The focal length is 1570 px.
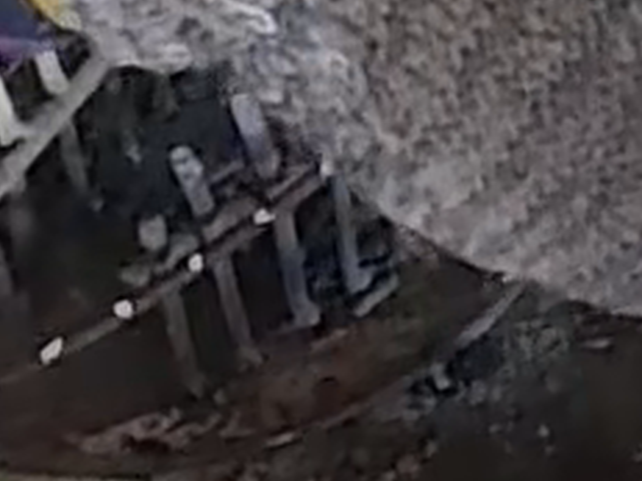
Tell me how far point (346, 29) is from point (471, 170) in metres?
0.022

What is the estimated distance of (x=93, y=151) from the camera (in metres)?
0.472

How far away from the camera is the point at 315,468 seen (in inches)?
16.65

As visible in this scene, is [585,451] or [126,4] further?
[585,451]

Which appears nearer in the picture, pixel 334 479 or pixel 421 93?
pixel 421 93

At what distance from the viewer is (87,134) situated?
0.470 metres

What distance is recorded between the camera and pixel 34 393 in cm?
43.9

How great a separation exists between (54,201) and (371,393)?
110 millimetres

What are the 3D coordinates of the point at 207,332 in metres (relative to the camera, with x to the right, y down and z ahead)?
(-0.031, 0.025, 0.439)

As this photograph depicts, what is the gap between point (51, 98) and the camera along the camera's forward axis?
1.405 feet

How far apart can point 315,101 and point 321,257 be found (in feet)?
0.891

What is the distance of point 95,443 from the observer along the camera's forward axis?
43.1cm

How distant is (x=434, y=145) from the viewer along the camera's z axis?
180mm

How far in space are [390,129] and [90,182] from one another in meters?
0.304

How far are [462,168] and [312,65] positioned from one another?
2.1cm

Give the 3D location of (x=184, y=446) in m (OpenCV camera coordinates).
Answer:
(-0.036, 0.055, 0.429)

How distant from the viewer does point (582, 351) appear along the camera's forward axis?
0.440 metres

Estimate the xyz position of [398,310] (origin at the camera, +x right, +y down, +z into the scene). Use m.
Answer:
(0.022, 0.020, 0.450)

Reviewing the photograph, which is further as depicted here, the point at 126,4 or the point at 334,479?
the point at 334,479

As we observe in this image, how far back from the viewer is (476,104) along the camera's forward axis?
0.174m
